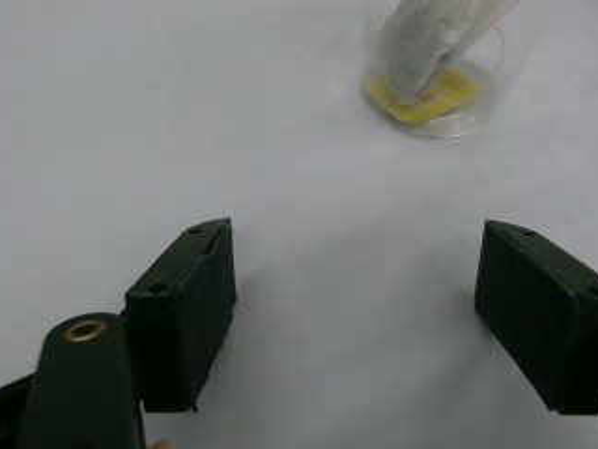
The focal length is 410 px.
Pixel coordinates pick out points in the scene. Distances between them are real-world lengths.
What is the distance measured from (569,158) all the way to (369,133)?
0.217 feet

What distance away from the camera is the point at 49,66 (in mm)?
159

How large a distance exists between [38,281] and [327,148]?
9.2 centimetres

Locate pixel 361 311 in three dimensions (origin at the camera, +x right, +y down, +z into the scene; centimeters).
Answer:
(1.7, 2.3, 10.5)

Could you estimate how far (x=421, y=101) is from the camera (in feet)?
0.440

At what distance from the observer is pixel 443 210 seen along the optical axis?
0.120m

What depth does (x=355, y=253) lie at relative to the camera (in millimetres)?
114

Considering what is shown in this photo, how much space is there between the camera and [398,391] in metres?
0.095

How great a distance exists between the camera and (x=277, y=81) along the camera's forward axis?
0.494 feet

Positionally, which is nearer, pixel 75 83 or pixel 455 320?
pixel 455 320

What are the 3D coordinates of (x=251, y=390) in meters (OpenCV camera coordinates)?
(-0.011, 0.039, 0.097)

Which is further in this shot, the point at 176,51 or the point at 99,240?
the point at 176,51

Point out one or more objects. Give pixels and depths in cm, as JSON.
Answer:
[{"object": "cup", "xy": [434, 79], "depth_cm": 12.4}]

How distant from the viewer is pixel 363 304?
0.349ft

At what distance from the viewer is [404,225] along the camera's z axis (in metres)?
0.118

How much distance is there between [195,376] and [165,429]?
0.111 feet

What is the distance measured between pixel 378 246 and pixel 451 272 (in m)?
0.021

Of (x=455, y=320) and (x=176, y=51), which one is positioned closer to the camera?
(x=455, y=320)
